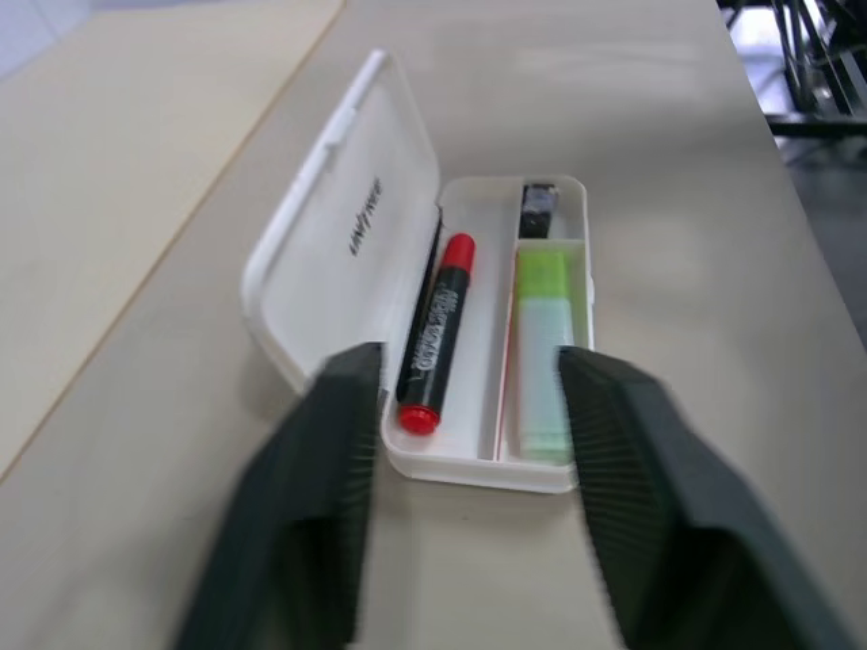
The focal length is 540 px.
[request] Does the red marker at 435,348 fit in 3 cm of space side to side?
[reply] yes
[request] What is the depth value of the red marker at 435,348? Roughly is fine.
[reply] The camera is 9 in from the red marker at 435,348.
